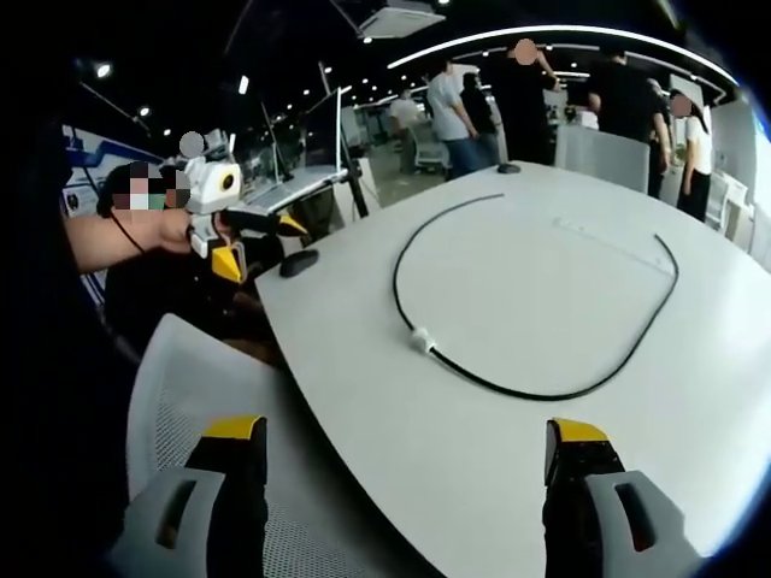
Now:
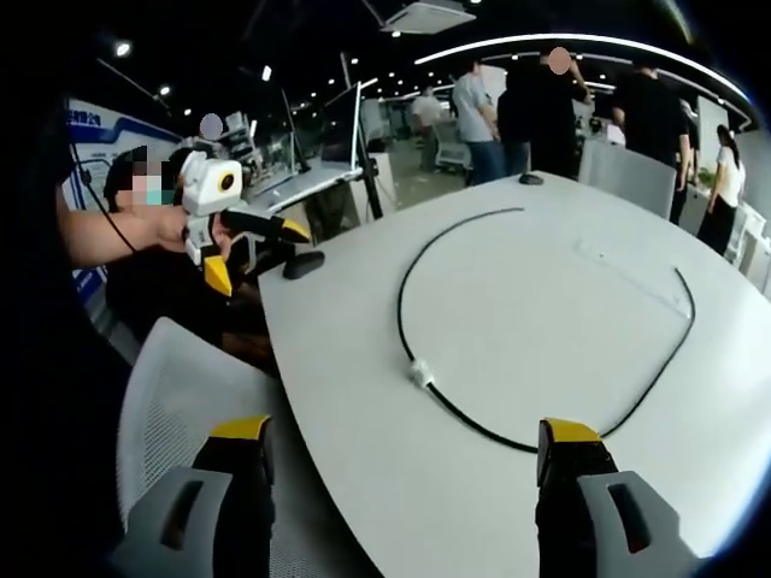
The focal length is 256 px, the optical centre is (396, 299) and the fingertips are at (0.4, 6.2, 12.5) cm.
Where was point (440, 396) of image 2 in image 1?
[443, 359]
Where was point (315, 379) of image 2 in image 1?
[320, 360]
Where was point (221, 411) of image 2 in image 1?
[227, 402]
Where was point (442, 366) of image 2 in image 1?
[442, 335]
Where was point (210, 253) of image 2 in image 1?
[216, 245]
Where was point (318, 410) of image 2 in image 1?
[327, 388]
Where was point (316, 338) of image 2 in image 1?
[318, 324]
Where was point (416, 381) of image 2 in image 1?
[419, 349]
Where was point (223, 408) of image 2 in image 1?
[229, 400]
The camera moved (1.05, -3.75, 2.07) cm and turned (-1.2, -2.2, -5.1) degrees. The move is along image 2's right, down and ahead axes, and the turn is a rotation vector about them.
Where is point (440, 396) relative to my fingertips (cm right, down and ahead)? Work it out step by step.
In image 1: (443, 359)
Lens distortion: too large to triangulate
Estimated depth ~ 25.9 cm
Right of the camera ~ 4.7 cm
Down from the camera ~ 10.5 cm
Offset = (right, down, depth) - fingertips = (4.7, 10.5, 25.9) - (0.4, 6.2, 12.5) = (4.3, 4.3, 13.4) cm
Between the fingers? no
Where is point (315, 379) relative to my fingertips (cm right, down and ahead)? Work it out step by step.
In image 1: (320, 360)
Lens distortion: too large to triangulate
Estimated depth ~ 30.7 cm
Right of the camera ~ -10.5 cm
Down from the camera ~ 10.4 cm
Offset = (right, down, depth) - fingertips = (-10.5, 10.4, 30.7) - (0.4, 6.2, 12.5) = (-10.9, 4.2, 18.2) cm
Between the fingers? no
